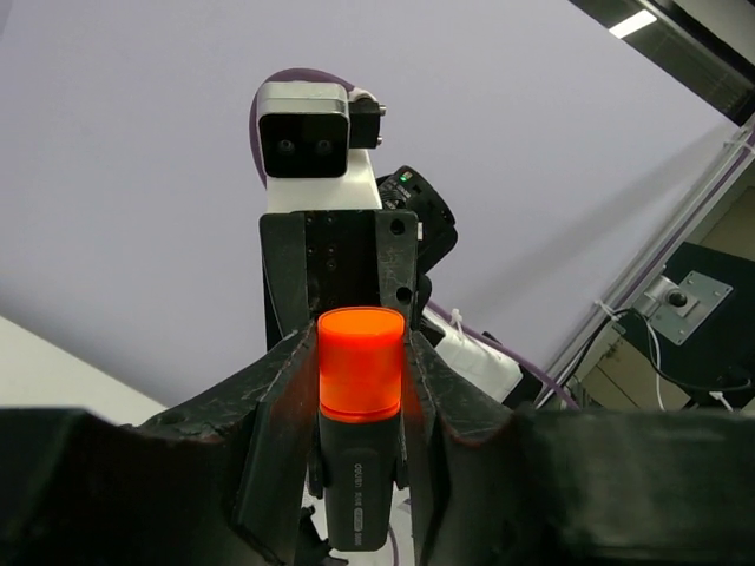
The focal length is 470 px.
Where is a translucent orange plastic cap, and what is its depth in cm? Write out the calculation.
Position in the image: (360, 339)
Edge pixels: (360, 307), (360, 421)
Span in the image = 421 − 307 = 114 px
Actual span ≈ 3.7 cm
Distance = focal length × actual span ÷ span in the image = 470 × 3.7 ÷ 114 = 15.3 cm
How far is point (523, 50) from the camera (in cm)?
64.6
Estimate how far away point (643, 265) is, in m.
0.712
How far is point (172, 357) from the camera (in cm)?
81.5
